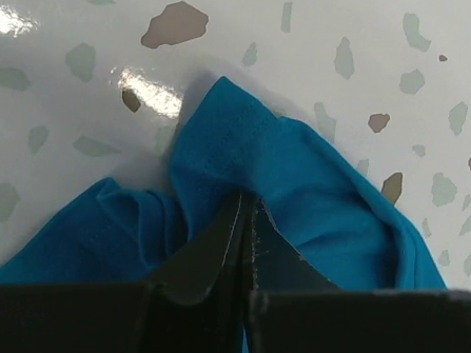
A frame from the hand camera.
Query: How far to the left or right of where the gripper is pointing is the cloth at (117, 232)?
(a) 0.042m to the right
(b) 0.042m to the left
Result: (b)
